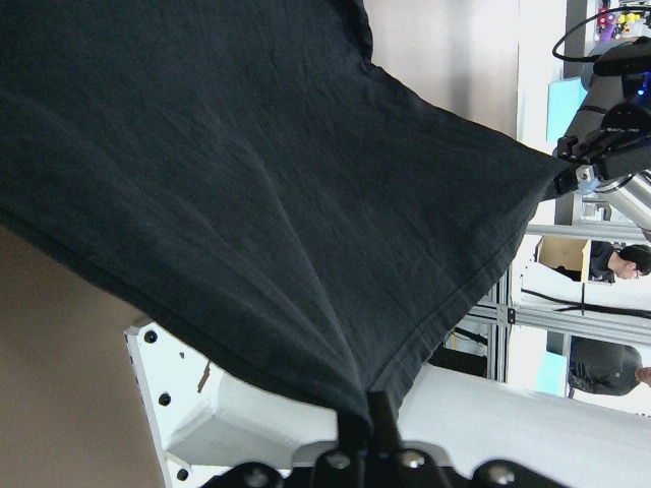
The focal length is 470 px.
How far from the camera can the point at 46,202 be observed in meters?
0.143

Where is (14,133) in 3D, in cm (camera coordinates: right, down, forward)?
(-9.5, -3.4, 14.3)

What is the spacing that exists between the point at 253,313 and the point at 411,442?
0.063 metres

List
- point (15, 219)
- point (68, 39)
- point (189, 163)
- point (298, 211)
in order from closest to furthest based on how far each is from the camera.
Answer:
point (15, 219) < point (68, 39) < point (189, 163) < point (298, 211)

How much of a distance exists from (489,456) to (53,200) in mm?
232

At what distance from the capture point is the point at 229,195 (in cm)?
19.6

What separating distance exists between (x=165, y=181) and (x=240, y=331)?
2.66 inches

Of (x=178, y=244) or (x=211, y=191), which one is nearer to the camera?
(x=178, y=244)

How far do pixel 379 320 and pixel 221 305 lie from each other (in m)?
0.154

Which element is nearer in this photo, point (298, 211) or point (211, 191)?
point (211, 191)

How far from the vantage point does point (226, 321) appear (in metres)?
0.149

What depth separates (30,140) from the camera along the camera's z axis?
0.476 feet

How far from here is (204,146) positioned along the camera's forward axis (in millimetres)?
196

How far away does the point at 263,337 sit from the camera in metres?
0.148

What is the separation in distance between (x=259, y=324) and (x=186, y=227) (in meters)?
0.048

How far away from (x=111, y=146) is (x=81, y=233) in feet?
0.125

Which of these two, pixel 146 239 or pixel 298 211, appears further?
pixel 298 211

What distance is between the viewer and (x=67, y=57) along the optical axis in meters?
0.160

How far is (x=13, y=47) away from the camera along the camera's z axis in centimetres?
14.7

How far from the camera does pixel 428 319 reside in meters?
0.312

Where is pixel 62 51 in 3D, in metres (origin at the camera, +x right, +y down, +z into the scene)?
(-0.089, -0.066, 0.158)

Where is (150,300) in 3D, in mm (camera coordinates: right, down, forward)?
(-55, 17, 148)

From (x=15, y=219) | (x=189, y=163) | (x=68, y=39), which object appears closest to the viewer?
(x=15, y=219)
